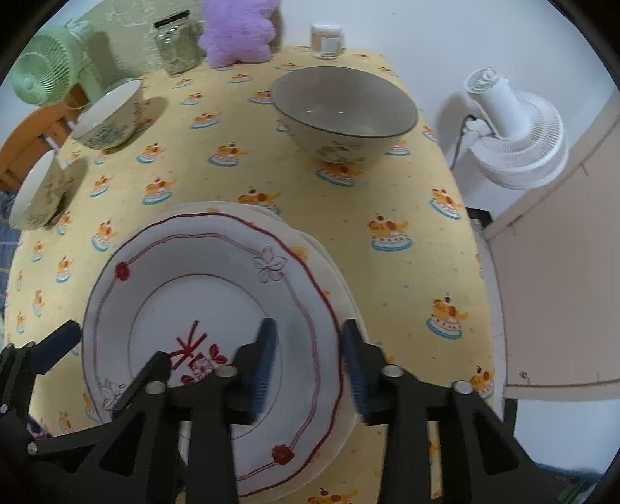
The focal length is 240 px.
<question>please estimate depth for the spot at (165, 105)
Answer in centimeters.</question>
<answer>It's 26.2 centimeters away.</answer>
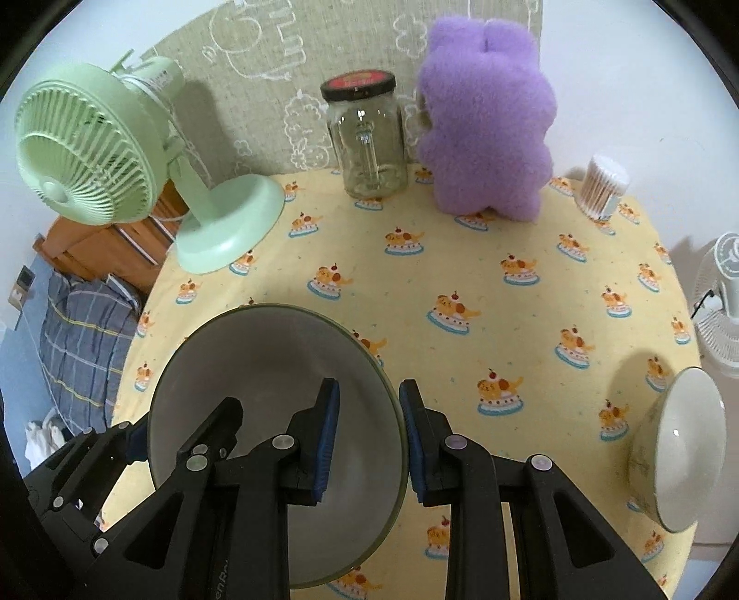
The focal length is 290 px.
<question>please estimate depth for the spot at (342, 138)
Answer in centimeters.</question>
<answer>It's 23.4 centimeters away.</answer>
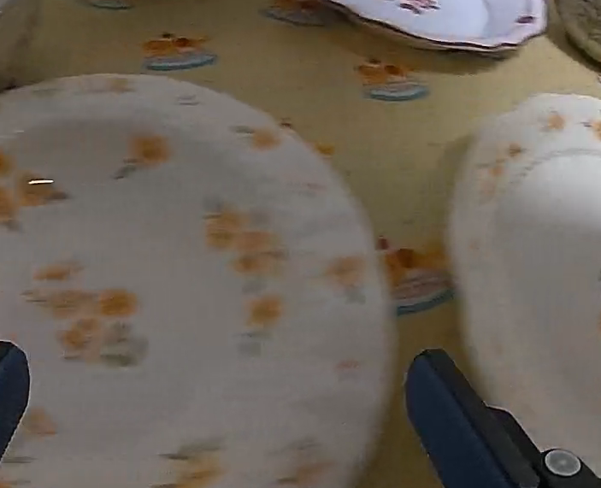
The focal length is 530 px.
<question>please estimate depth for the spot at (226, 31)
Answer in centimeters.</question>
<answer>It's 27.7 centimeters away.</answer>
